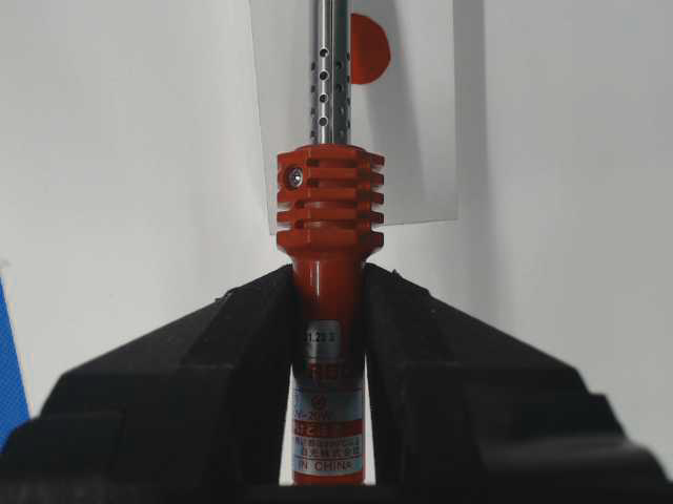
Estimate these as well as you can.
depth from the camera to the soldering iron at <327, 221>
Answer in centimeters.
14.8 centimeters

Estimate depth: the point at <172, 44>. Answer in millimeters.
198 millimeters

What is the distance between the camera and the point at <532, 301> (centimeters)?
22.4 centimeters

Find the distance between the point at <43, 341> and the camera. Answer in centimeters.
21.4 centimeters

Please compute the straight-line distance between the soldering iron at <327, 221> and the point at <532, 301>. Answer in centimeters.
10.4 centimeters

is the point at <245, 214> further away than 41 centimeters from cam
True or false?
false

